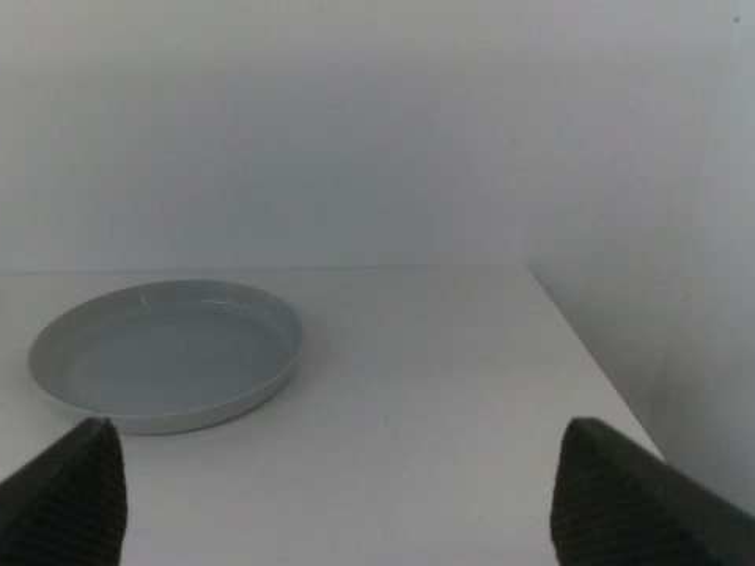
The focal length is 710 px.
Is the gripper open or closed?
The gripper is open.

Looking at this photo, what's the depth of the grey bowl located at 169,354? (in cm)
about 51.2 centimetres

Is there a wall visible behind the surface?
Yes, a plain wall is visible behind the surface.

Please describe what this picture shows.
The picture shows a shallow, round grey dish resting on a plain white surface enclosed by pale walls, with two dark gripper fingers visible at the lower edges.

Give the lateral move that would center the gripper on the grey bowl located at 169,354. (in cm)
10.2 centimetres left

